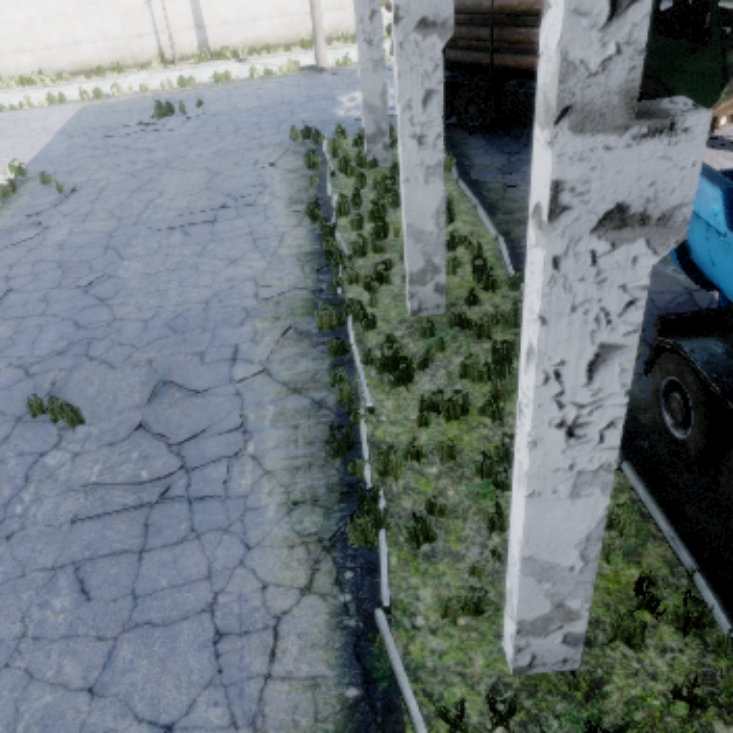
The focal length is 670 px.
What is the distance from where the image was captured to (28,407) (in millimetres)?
9401

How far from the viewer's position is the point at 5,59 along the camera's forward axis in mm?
28607

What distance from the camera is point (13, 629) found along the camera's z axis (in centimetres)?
683

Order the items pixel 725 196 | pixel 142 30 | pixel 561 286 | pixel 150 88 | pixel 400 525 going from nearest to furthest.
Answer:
1. pixel 561 286
2. pixel 725 196
3. pixel 400 525
4. pixel 150 88
5. pixel 142 30

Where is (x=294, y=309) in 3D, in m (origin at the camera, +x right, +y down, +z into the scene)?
(-1.27, -1.01, 11.44)

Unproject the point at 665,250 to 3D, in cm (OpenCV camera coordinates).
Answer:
(160, -63, 368)

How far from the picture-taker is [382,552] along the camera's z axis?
7.12m

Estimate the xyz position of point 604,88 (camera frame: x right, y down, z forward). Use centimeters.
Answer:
(110, -130, 313)

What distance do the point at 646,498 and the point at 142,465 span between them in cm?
602

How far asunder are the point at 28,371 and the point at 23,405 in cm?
92

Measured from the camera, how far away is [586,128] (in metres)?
3.23

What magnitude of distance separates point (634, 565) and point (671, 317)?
2829 millimetres

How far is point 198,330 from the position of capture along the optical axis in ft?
36.6

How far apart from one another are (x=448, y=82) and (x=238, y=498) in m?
14.2

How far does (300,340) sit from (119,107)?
18.1m

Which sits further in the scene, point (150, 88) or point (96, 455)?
point (150, 88)

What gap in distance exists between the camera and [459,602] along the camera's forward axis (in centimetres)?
655

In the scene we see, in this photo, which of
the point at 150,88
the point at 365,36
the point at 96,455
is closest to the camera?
the point at 96,455

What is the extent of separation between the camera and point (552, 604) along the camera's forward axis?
5556mm

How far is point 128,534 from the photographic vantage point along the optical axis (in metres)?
7.74

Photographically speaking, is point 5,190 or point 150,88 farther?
point 150,88

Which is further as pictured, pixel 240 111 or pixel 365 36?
pixel 240 111

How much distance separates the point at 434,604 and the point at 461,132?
47.2 ft
